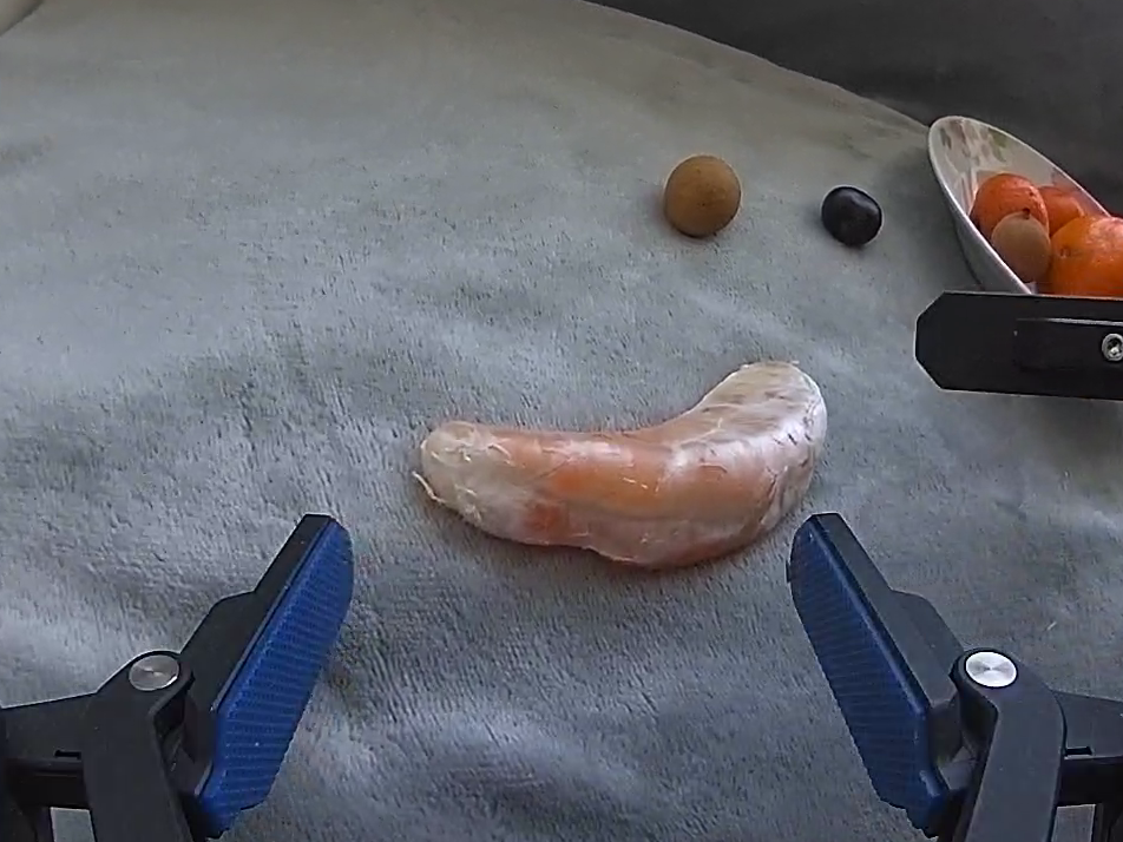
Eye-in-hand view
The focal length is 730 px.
Query: Camera distance of the dark fruit @ 852,216? Roughly is fine. Write numbers in words.
Result: twenty-five centimetres
Query: teleop here, will the brown fruit @ 701,189 fit between the pads at 1.4 centimetres open? True or false?
Result: false
Query: From the camera's point of view, is the brown fruit @ 701,189 or the peeled citrus segment @ 694,487 farther away?
Result: the brown fruit
Query: Which one is more in the foreground, the large orange @ 1101,258 or the grey blanket @ 268,205?
Result: the grey blanket
